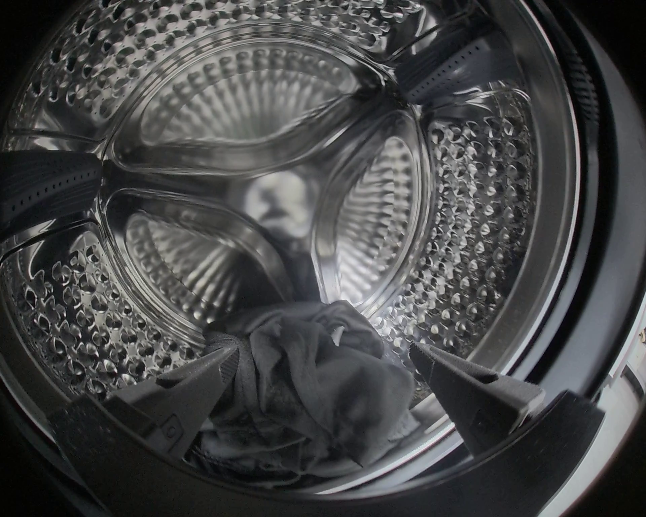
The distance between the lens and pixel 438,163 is 20.8 centimetres.
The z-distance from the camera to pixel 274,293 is 23.7 centimetres.
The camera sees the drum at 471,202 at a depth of 17.4 centimetres.
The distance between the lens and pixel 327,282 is 25.4 centimetres.
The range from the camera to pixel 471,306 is 16.8 centimetres.
